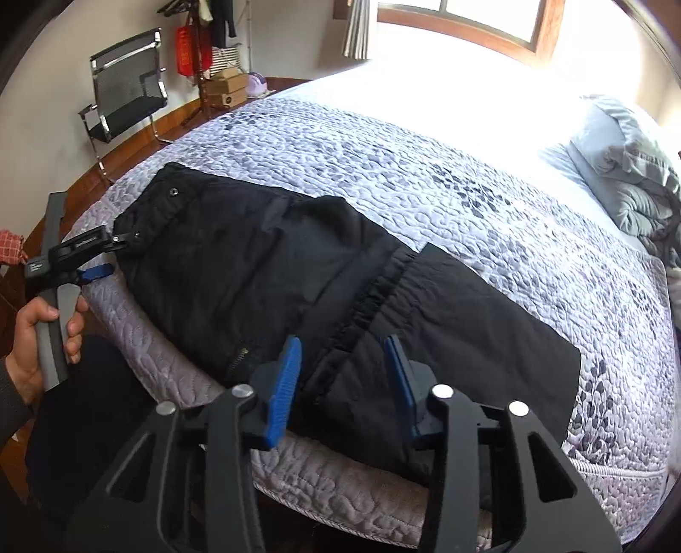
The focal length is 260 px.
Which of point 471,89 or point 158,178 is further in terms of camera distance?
point 471,89

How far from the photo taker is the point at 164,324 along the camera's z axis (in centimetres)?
23.4

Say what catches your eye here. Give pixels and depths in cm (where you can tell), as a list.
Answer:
- grey duvet (630,179)
- pants (256,272): 25.1 cm
- black chair (124,98)

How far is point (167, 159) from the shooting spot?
445mm

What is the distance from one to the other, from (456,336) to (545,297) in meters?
0.23

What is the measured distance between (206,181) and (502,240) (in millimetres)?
473

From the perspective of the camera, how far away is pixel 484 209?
427mm

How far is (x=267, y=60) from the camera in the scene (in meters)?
1.83

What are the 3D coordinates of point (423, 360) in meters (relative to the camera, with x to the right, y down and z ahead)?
(0.066, 0.068, 0.197)

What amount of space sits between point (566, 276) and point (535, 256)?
79mm

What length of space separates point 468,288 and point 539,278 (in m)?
0.21

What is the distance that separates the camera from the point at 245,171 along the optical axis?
0.42 meters

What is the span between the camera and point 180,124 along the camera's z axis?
166.4cm

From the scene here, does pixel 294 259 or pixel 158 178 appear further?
pixel 158 178

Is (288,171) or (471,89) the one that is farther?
(471,89)

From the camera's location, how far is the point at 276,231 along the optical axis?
27.8 cm

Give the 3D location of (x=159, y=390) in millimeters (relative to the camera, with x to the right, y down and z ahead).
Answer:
(-201, 125, 216)

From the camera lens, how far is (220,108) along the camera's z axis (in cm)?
177.4
